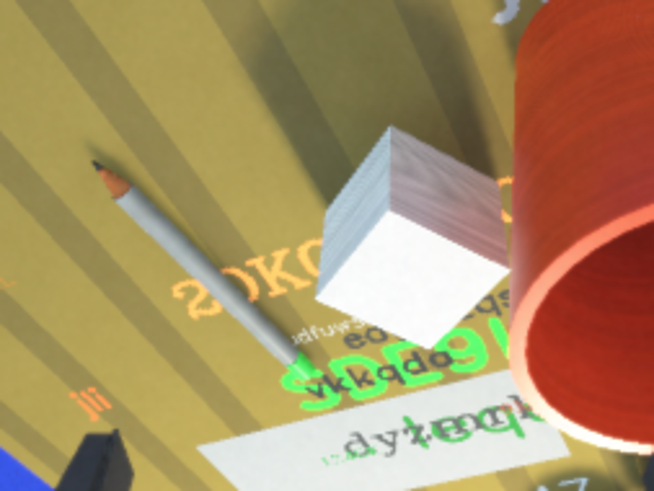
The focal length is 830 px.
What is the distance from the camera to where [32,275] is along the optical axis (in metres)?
0.284

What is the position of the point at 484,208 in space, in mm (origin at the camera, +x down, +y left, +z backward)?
(-10, -44, -230)

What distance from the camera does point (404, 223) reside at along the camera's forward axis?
20.8 cm

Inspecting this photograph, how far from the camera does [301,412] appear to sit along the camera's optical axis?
1.068 ft

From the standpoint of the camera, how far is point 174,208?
0.852ft

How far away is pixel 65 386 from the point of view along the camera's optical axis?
1.064 ft

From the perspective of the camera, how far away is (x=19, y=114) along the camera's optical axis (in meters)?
0.240

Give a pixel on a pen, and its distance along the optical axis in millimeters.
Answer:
(205, 272), 268 millimeters

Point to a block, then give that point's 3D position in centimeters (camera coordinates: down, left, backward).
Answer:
(412, 241), at (-0.1, -2.2, -21.2)

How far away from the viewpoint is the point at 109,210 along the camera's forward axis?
262mm

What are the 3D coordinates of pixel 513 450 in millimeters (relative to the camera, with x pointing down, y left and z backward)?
(83, -75, -333)

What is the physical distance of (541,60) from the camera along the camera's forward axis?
186 millimetres
